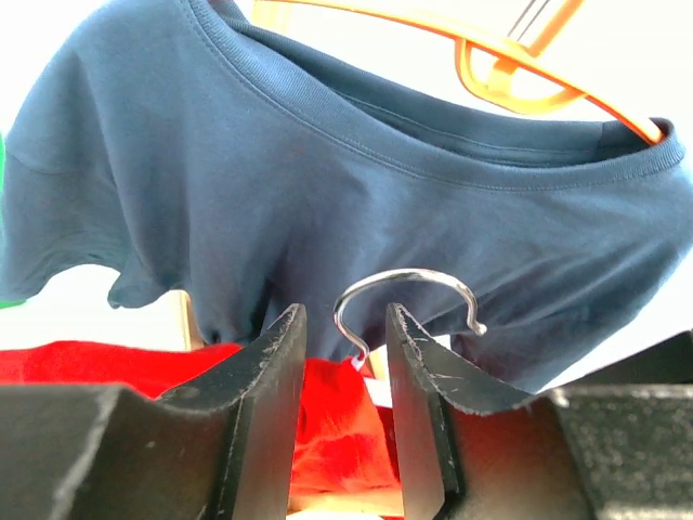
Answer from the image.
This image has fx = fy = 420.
Work out how far point [154, 54] is from the camera's viewpoint. Use m.
Answer:
I'd say 0.171 m.
0.12 m — is point [495, 112] closer than that to the camera?
Answer:
No
Range to point [471, 122] (m)?
Answer:
Looks like 0.207 m.
From where this photo was taken, how far away is point [521, 115] (m)?
Answer:
Looks like 0.206 m.
I need the actual distance from point [154, 54] to point [521, 115], not the on-screen one. Use m.
Answer:
Looks like 0.168 m.
Estimate the true distance between point [633, 350] and point [471, 122]. Use m.
Answer:
They're about 0.140 m apart.
Please verify whether the lens is less than 0.1 m from point [468, 231].
Answer:
No
